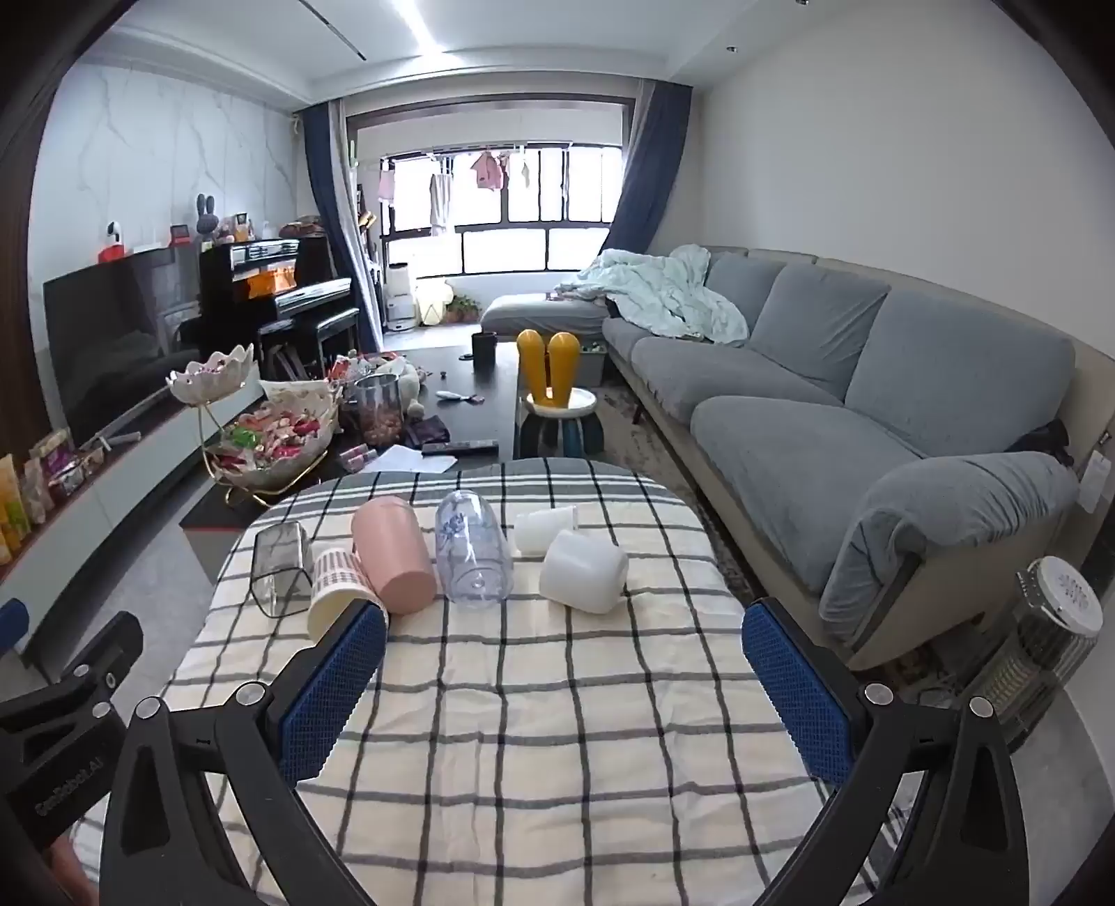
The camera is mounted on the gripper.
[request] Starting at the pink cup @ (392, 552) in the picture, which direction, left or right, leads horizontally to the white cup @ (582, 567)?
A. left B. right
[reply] B. right
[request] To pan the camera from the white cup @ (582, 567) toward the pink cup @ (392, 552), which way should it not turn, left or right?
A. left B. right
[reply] B. right
